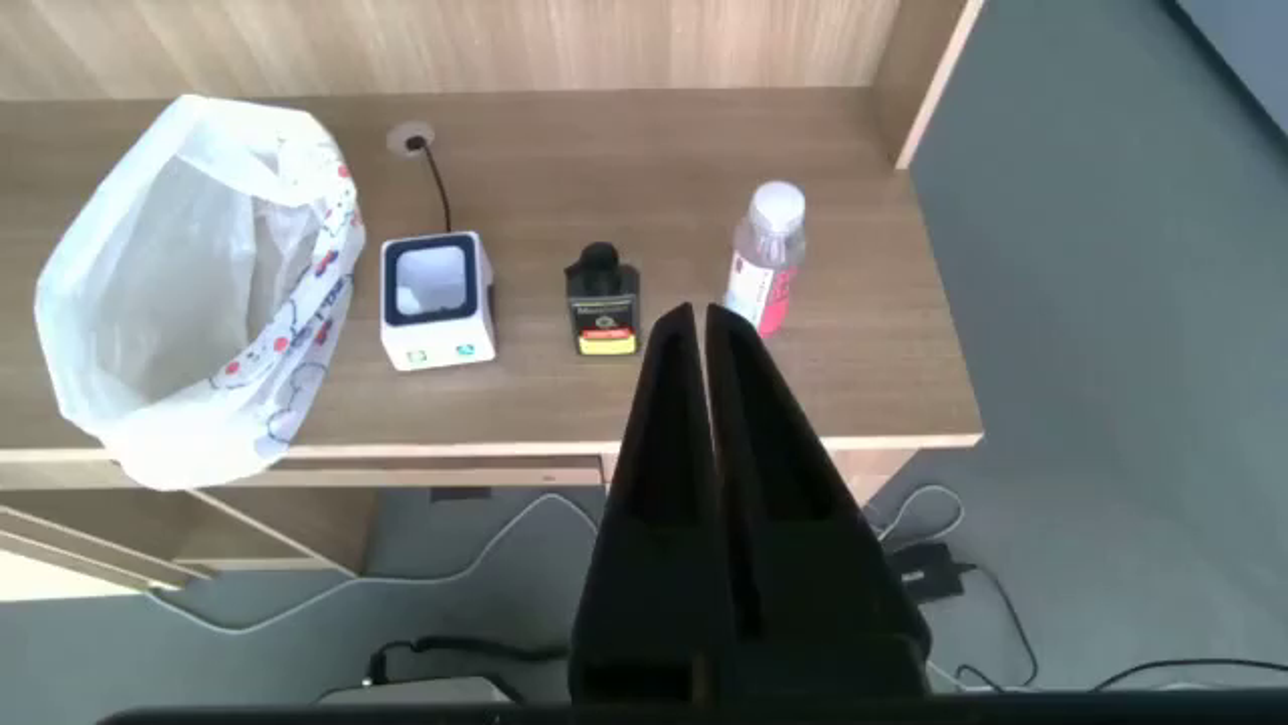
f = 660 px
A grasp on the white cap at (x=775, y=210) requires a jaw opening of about four centimetres.
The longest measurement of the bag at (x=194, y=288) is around thirty-four centimetres.
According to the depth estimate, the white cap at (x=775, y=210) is forty-six centimetres from the camera.
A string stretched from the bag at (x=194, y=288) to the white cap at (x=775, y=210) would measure fifty-seven centimetres.
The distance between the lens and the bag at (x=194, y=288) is sixty-five centimetres.
